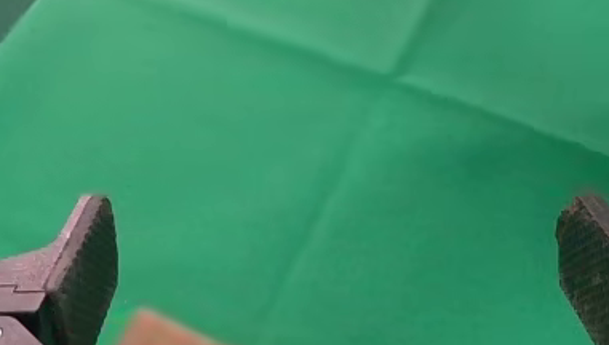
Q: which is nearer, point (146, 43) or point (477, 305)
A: Point (477, 305).
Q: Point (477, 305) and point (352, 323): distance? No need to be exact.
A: 9 centimeters.
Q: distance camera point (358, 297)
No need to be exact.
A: 48 centimeters.
